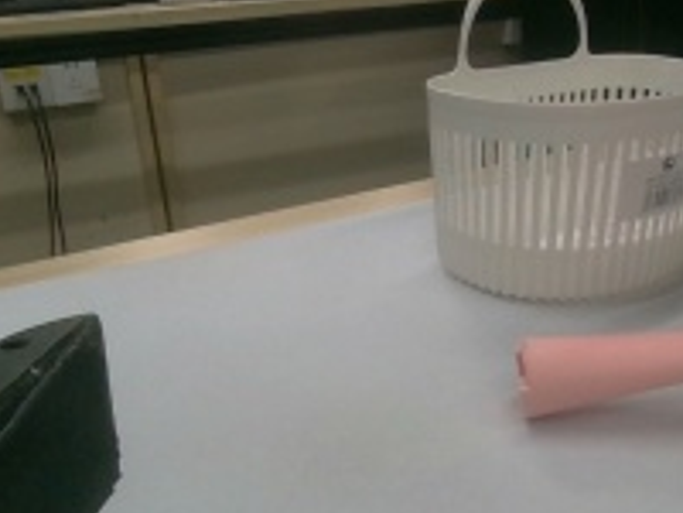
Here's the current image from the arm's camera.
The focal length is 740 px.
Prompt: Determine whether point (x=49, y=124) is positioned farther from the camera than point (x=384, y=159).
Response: No.

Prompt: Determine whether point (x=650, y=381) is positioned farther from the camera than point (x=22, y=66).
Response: No.

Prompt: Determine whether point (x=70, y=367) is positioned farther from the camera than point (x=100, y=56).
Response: No.

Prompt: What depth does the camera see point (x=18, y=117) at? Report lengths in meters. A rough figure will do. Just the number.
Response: 1.4

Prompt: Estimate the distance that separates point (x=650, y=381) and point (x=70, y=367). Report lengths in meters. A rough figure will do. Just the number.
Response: 0.2

